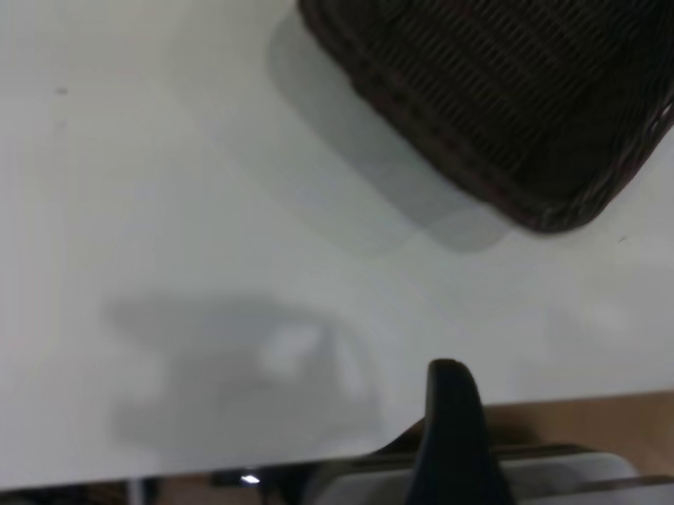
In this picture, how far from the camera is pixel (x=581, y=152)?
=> 369 mm.
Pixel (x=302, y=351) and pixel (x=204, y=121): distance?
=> 157 mm.
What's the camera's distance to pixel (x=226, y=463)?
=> 389 mm.
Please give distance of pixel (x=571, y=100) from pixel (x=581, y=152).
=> 77 mm.
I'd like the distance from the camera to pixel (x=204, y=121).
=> 405 mm.
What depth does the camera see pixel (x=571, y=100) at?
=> 430 mm.
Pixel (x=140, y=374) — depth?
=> 385 mm.
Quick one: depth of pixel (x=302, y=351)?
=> 401 mm.
